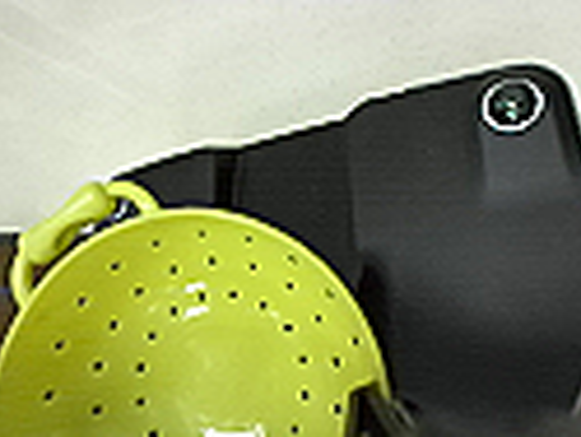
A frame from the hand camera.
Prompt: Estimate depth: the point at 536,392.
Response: 331 mm.

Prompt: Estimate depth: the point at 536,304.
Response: 351 mm.

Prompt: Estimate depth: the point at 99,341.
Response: 148 mm.

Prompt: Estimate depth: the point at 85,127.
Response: 1034 mm.

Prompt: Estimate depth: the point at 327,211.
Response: 499 mm.

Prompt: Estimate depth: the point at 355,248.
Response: 437 mm.

